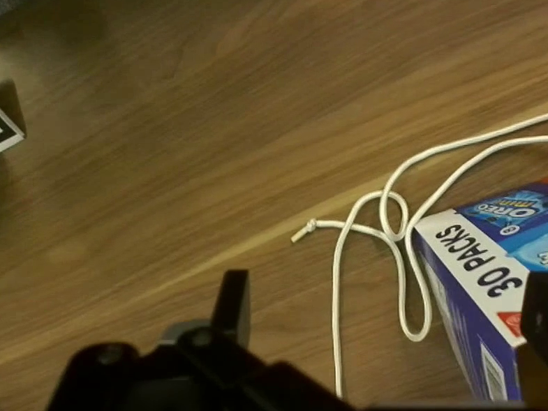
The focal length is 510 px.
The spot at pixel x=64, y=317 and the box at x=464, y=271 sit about 416 millimetres from each other.
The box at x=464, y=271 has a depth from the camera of 366 millimetres.
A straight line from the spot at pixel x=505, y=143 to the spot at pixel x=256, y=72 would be 242 millimetres long.
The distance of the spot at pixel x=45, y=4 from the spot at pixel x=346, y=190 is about 329 millimetres.
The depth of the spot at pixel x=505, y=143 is 472 millimetres.
